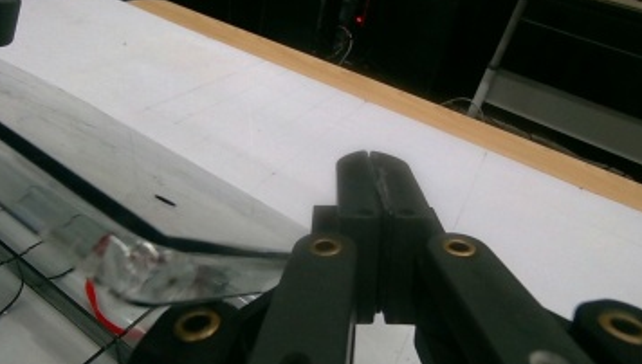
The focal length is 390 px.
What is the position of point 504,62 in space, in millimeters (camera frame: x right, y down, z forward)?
(691, -453, 1438)

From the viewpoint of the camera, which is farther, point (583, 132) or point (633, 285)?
point (583, 132)

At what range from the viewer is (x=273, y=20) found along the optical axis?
1.36 meters

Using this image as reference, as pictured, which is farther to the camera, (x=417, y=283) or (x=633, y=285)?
(x=633, y=285)

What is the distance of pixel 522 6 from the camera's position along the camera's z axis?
1317 millimetres

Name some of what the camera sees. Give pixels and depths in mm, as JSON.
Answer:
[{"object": "box", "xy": [27, 318], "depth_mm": 165}]

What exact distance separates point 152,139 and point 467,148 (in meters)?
0.25

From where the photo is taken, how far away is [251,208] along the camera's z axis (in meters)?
0.24

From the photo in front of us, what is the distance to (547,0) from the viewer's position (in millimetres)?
872

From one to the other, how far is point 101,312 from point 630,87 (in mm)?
1645

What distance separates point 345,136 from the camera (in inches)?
12.63

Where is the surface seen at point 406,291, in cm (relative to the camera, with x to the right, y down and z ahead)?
(1.8, 2.3, 8.1)

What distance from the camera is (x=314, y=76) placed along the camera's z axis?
445 mm

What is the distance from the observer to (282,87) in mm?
371

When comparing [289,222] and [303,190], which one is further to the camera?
[303,190]

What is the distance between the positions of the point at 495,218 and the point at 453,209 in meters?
0.03

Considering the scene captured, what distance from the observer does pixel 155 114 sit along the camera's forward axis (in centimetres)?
30.2

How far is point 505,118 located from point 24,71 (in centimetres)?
159.1
